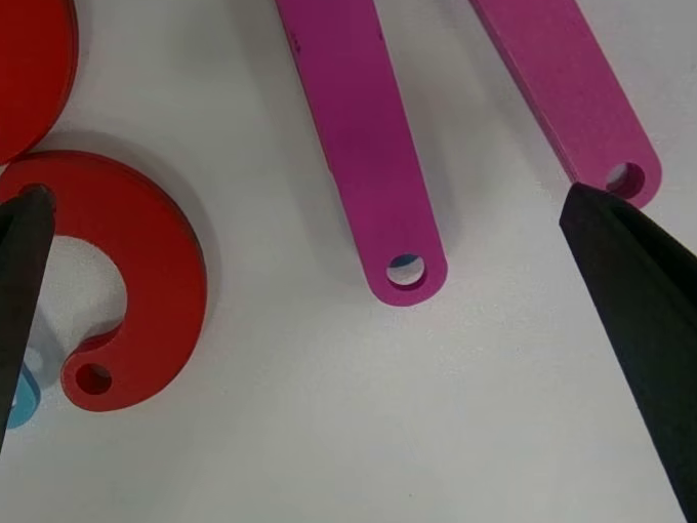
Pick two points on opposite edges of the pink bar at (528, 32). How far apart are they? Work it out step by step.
Real size ~ 1.9 cm
Edges: (498, 50), (578, 4)
Size in the image = sqrt((578 - 498)**2 + (50 - 4)**2) = 92 px
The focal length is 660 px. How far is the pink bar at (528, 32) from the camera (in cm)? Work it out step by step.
Distance = focal length * real size / size in the image = 660 * 1.9 / 92 = 13.6 cm
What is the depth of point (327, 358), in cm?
17.9
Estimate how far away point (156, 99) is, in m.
0.160
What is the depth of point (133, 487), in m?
0.195
